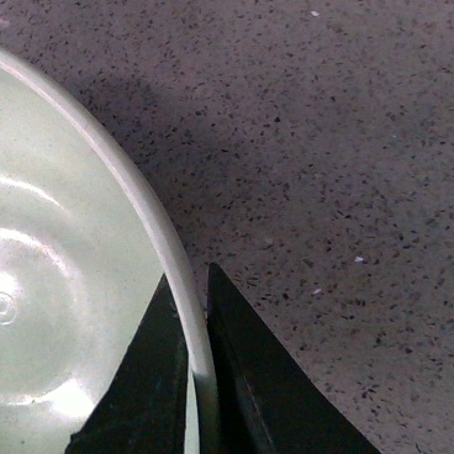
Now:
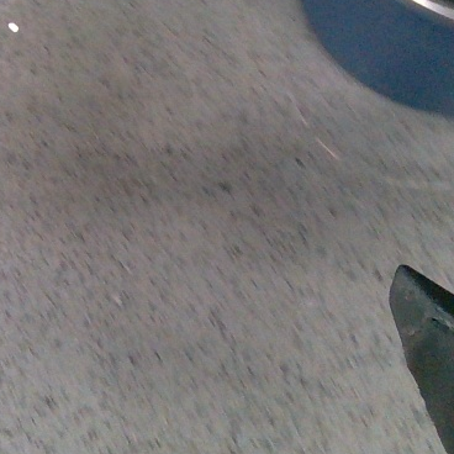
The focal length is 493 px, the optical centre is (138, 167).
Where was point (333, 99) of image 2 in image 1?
out of view
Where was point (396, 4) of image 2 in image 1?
out of view
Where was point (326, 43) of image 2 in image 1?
out of view
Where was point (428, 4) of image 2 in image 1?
out of view
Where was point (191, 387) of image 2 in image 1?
out of view
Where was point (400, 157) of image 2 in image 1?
out of view
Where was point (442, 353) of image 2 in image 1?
on the gripper
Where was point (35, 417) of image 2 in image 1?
out of view
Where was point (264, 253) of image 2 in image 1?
out of view
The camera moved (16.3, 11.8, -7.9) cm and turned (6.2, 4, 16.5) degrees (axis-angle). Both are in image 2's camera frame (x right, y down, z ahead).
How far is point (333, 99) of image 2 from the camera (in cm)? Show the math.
In image 1: out of view, so can't triangulate
Depth by eye ≈ 23.0 cm
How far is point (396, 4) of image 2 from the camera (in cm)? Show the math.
In image 1: out of view, so can't triangulate
Depth by eye ≈ 15.2 cm
